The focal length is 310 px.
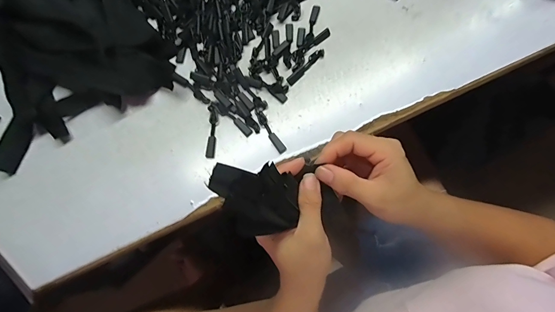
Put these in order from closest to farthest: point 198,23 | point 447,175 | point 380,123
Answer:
point 380,123 < point 198,23 < point 447,175

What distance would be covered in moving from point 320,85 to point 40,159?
335mm

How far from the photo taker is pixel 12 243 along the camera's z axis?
34.8cm

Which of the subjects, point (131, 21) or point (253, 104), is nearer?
point (253, 104)

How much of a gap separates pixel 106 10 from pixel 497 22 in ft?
1.58

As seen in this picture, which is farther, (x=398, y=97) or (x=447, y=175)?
(x=447, y=175)

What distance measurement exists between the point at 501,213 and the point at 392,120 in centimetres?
14.0

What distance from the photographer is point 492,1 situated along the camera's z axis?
36.7cm

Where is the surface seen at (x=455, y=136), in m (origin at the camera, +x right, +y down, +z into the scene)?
(0.403, -0.043, 0.686)

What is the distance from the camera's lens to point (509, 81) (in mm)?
581

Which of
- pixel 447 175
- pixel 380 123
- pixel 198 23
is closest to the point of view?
pixel 380 123

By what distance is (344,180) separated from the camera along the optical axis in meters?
0.26

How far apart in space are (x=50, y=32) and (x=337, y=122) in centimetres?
35.5

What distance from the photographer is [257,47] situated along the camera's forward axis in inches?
14.77

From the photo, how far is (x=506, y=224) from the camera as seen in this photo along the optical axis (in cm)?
29.2

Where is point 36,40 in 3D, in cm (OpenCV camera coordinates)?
(-28.2, -13.6, 37.8)

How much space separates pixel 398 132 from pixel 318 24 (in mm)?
274

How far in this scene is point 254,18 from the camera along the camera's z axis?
0.38 metres

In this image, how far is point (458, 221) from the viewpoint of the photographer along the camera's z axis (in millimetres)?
281

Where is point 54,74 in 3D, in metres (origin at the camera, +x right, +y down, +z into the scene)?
(-0.256, -0.094, 0.370)

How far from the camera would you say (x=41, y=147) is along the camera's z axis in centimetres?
37.4

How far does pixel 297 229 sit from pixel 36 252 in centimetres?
28.9

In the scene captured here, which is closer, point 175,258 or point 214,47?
point 214,47
